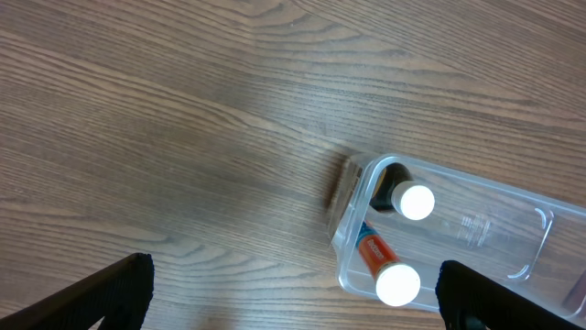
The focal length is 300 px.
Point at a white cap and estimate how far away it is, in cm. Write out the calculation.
Position in the image: (412, 197)
Edges: (393, 192), (432, 209)
Apparent size = sqrt((432 - 393)^2 + (209 - 192)^2) = 43 px
True size ≈ 3.4 cm
Distance from the camera = focal length * true size / apparent size = 300 * 3.4 / 43 = 23.7 cm
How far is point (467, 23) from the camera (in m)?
0.342
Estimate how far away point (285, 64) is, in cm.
32.5
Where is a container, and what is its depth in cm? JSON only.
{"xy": [495, 227], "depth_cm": 38.9}
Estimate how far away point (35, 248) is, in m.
0.324
